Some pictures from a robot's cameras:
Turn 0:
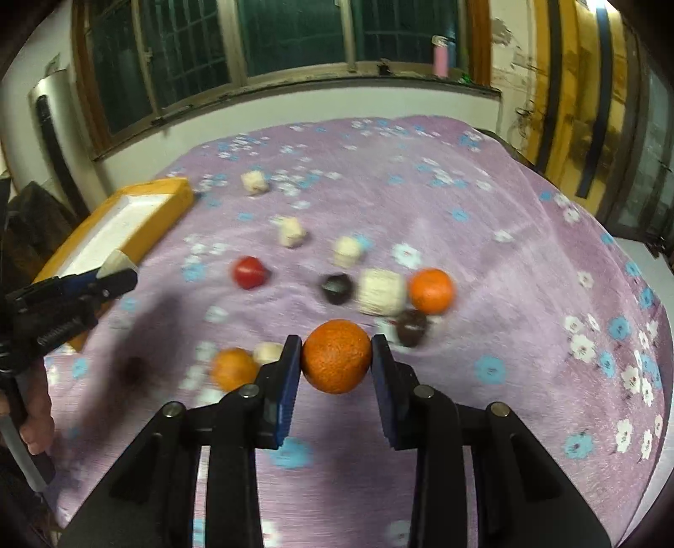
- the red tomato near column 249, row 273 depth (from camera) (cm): 21
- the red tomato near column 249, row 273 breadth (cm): 3
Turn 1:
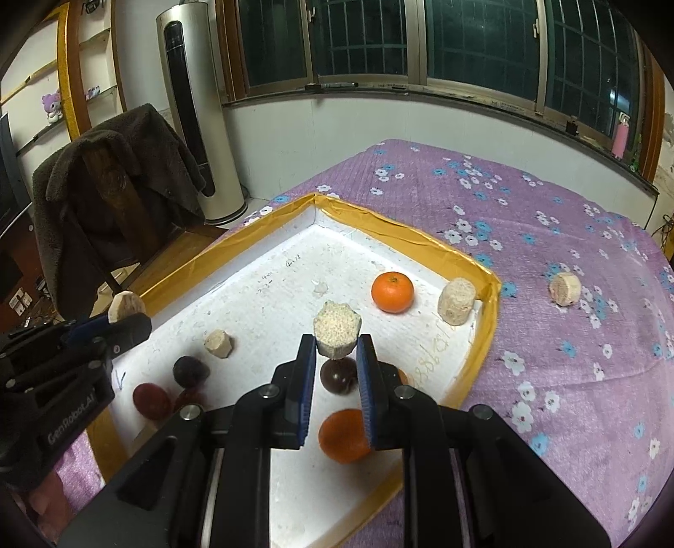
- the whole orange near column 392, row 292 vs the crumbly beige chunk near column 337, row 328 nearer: crumbly beige chunk
